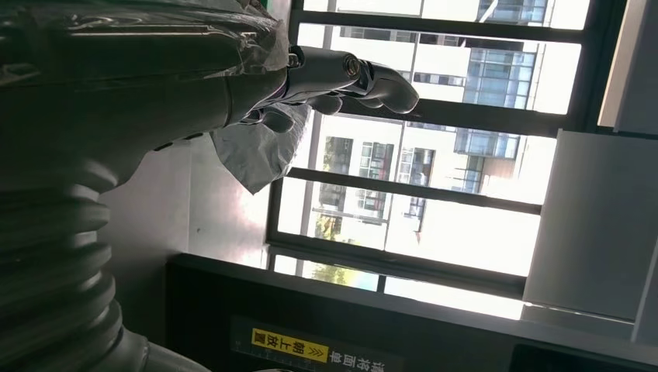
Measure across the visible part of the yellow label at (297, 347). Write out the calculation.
Physical size ≈ 8.2 cm
Edges: (252, 335), (327, 355)
Size in pixels = √((327 - 252)² + (355 - 335)²) = 78 px
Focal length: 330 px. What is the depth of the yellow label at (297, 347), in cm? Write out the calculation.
Distance from the camera = focal length × physical size / size in pixels = 330 × 8.2 / 78 = 34.7 cm
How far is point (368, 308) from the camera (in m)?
0.325
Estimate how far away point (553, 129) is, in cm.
167.3
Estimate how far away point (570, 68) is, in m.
1.657
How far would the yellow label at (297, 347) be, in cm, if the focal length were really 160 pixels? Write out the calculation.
Distance from the camera = focal length × physical size / size in pixels = 160 × 8.2 / 78 = 16.8 cm
